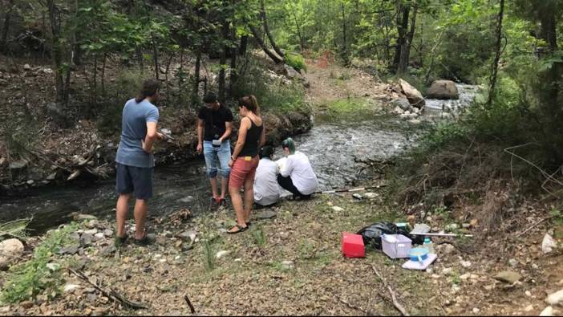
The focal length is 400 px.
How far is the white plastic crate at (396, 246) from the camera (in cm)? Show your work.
Opposite edges: (381, 245), (412, 245)
Real size ≈ 35.5 cm
Size in the image = 412 - 381 = 31 px
Distance from the camera = focal length * real size / size in the image = 400 * 35.5 / 31 = 458.1 cm
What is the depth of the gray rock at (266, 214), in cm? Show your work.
Opposite edges: (254, 215), (276, 213)
Real size ≈ 34.7 cm
Size in the image = sqrt((276 - 254)^2 + (215 - 213)^2) = 22 px
Distance from the camera = focal length * real size / size in the image = 400 * 34.7 / 22 = 630.9 cm
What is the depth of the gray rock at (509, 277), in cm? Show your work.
Opposite edges: (496, 274), (520, 279)
Real size ≈ 23.4 cm
Size in the image = sqrt((520 - 496)^2 + (279 - 274)^2) = 25 px
Distance from the camera = focal length * real size / size in the image = 400 * 23.4 / 25 = 374.4 cm
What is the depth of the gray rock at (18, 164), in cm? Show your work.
Opposite edges: (8, 166), (27, 162)
Real size ≈ 40.9 cm
Size in the image = sqrt((27 - 8)^2 + (166 - 162)^2) = 19 px
Distance from the camera = focal length * real size / size in the image = 400 * 40.9 / 19 = 861.1 cm
